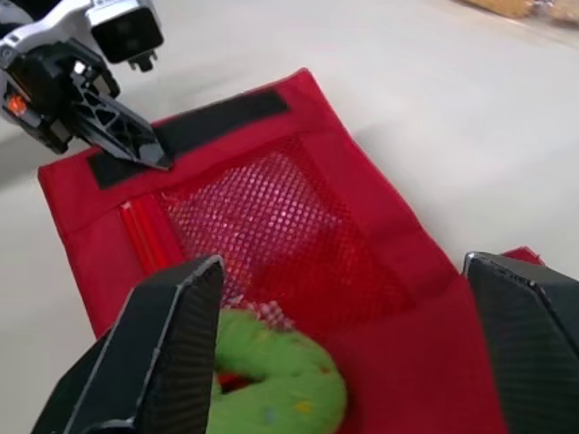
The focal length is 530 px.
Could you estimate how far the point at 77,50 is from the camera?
307 millimetres

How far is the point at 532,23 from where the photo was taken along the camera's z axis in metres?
0.539

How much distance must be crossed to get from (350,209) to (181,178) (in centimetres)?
9.3

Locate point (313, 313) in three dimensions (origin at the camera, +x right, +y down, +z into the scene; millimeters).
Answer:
(11, 46, 247)

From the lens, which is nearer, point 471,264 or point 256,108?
point 471,264

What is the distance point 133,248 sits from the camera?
0.261m

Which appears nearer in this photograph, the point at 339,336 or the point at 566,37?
the point at 339,336

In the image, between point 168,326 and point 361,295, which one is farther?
point 361,295

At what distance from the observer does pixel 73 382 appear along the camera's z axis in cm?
6.2

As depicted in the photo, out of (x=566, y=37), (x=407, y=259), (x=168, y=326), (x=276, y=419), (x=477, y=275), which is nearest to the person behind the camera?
(x=168, y=326)

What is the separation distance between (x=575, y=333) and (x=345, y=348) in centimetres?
17.3

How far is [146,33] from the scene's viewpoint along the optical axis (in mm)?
339

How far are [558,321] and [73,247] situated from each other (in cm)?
24.7

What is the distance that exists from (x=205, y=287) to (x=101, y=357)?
0.025 metres

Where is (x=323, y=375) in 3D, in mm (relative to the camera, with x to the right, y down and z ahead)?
(14, 63, 208)

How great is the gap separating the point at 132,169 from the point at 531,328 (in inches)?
10.10

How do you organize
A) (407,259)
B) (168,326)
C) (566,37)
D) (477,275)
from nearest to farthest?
1. (168,326)
2. (477,275)
3. (407,259)
4. (566,37)

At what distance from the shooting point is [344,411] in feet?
0.661

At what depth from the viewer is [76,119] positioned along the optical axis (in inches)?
12.08

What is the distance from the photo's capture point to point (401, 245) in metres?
0.270

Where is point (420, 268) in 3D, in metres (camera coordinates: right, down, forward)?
(0.065, 0.026, 0.261)

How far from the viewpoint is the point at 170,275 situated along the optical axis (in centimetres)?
8.2

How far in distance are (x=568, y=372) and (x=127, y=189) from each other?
25.6 cm
